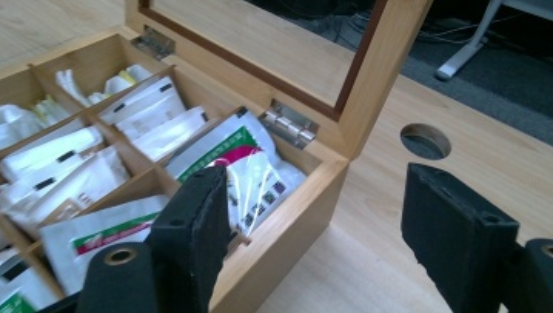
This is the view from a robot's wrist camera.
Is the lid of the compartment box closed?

No, it is open

distance from camera to the point at (67,265)? Tell me briefly.

5.7 inches.

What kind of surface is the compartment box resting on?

A light wood-look tabletop

I'd like the distance from the camera to the printed sachet located at (250,171). Tell me briefly.

8.2 inches, roughly.

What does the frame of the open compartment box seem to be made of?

Light-coloured wood

